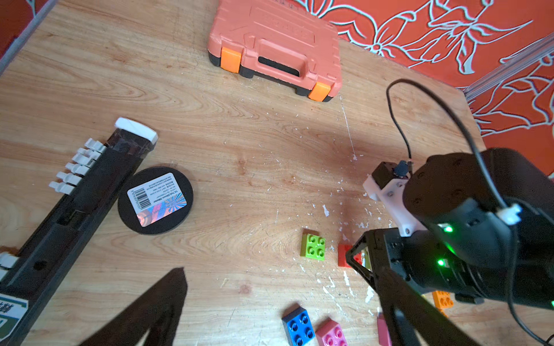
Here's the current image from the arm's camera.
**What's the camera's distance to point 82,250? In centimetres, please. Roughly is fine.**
22 cm

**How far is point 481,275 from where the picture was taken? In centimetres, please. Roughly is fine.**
16 cm

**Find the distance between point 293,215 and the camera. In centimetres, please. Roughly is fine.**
32 cm

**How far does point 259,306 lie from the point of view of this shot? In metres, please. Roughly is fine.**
0.26 m

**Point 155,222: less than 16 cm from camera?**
no

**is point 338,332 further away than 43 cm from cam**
no

